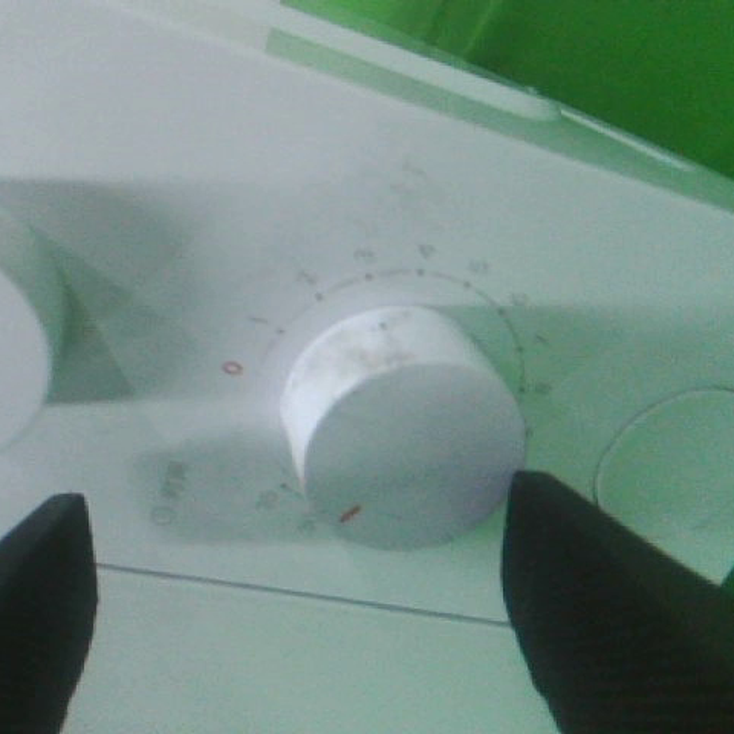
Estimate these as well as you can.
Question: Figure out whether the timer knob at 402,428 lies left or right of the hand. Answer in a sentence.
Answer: The lateral correction needed for the timer knob at 402,428 is to the right.

